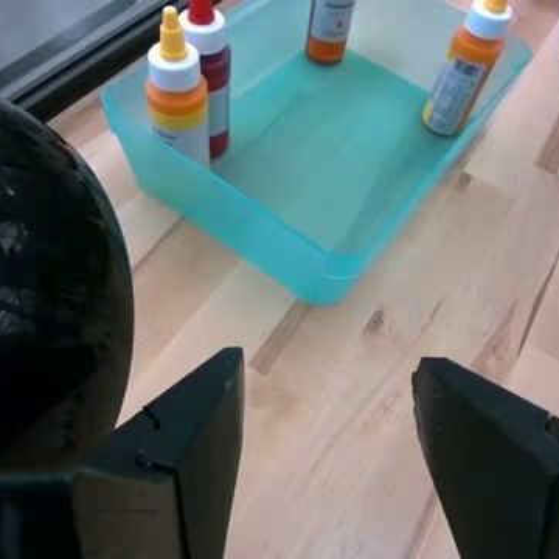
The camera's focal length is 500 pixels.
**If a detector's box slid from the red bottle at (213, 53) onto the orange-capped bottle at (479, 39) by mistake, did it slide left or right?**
Right

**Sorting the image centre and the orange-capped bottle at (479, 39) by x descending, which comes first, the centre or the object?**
The object

